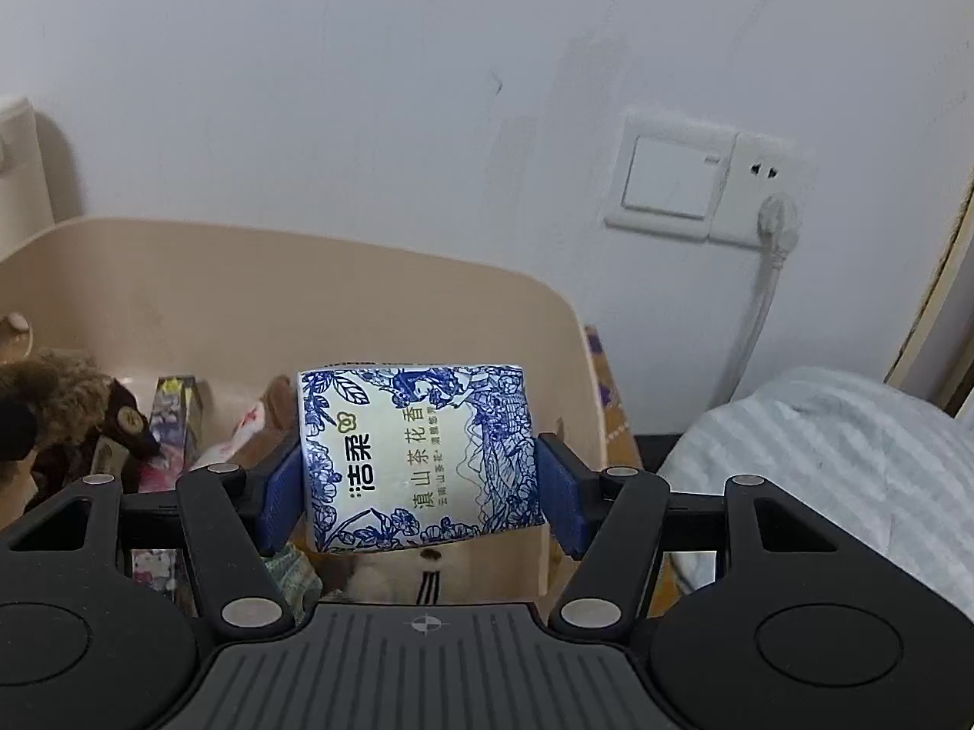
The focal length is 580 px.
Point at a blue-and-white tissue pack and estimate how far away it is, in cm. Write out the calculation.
Location: (421, 451)
Endpoints: (414, 364), (426, 548)
Size in the image = √((426 - 414)² + (548 - 364)²) = 184 px
Physical size ≈ 4.4 cm
Distance from the camera = focal length · physical size / size in the image = 580 · 4.4 / 184 = 13.9 cm
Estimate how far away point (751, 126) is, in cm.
35.7
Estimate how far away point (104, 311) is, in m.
0.320
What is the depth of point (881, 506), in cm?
25.2
